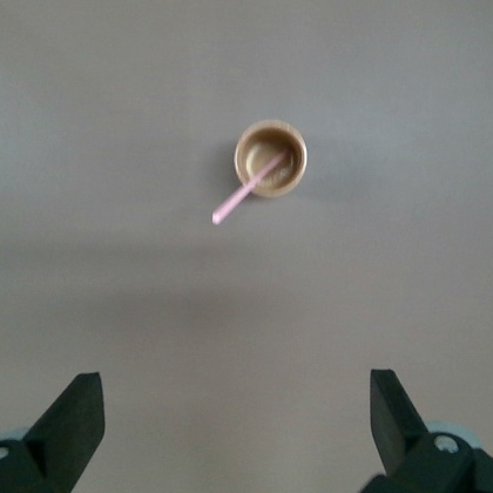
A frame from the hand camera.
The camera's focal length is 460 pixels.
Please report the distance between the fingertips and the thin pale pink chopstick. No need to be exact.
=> 0.34 m
